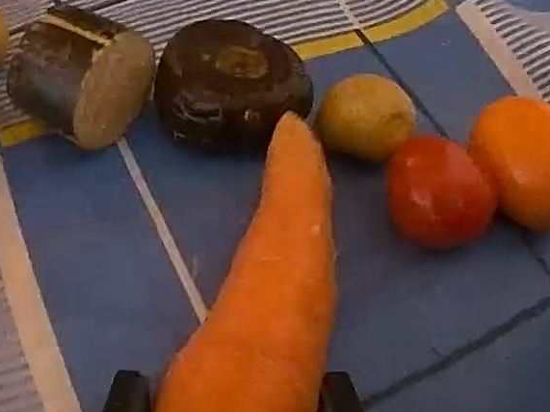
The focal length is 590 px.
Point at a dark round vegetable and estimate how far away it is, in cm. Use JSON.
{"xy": [232, 84], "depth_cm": 15.2}
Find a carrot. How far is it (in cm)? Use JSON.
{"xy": [259, 351], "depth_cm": 10.8}
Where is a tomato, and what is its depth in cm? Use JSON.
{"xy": [439, 193], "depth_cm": 14.0}
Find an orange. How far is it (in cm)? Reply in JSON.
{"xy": [534, 164], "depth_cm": 14.0}
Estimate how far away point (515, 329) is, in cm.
14.0
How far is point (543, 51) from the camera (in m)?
0.185
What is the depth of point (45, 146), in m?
0.163
